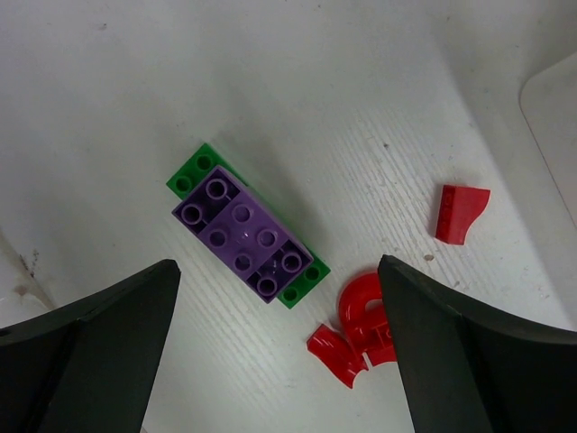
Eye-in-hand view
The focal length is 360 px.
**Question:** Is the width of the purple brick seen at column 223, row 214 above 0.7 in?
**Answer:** yep

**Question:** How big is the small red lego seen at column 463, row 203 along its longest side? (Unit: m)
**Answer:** about 0.032 m

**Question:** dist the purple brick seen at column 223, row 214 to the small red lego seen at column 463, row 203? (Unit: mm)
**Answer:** about 126 mm

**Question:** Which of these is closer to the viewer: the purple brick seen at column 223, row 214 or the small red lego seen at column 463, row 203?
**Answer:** the purple brick

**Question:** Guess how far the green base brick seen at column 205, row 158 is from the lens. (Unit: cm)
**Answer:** about 18.6 cm

